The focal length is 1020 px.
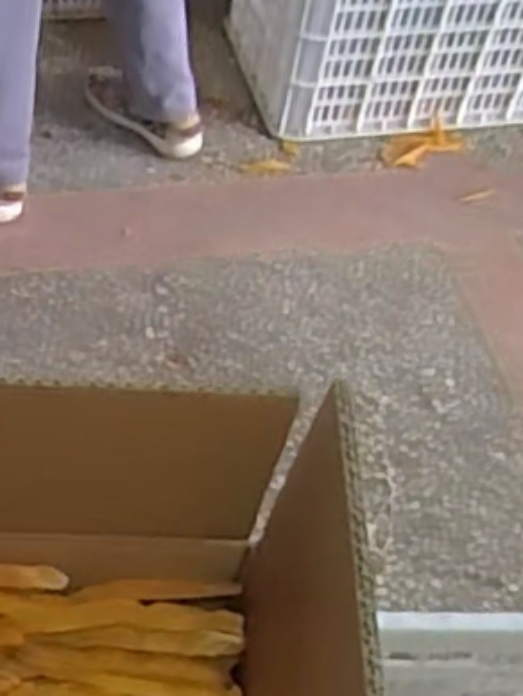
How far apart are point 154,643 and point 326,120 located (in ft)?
3.851

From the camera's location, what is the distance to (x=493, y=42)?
1575 mm

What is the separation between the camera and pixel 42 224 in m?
1.370

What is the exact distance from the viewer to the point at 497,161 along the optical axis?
63.48 inches

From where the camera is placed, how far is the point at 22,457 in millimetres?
498

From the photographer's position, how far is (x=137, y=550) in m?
0.577

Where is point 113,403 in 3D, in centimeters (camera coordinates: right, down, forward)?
(-6.8, 2.6, 46.0)

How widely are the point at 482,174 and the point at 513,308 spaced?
26.2 centimetres

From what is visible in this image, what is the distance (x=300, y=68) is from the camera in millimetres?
1525

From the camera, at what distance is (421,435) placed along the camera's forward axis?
4.126ft

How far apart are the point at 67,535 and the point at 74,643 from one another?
6.0 cm

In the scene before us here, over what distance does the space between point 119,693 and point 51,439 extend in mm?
154

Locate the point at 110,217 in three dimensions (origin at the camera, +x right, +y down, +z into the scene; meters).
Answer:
(-0.208, -0.174, 1.392)

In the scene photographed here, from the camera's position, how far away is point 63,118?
5.061ft

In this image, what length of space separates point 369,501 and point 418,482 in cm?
6.9

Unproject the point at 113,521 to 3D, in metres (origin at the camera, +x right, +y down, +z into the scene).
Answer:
(-0.082, 0.097, 0.557)

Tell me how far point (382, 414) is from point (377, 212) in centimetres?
35.5

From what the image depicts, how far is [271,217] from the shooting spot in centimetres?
146.5
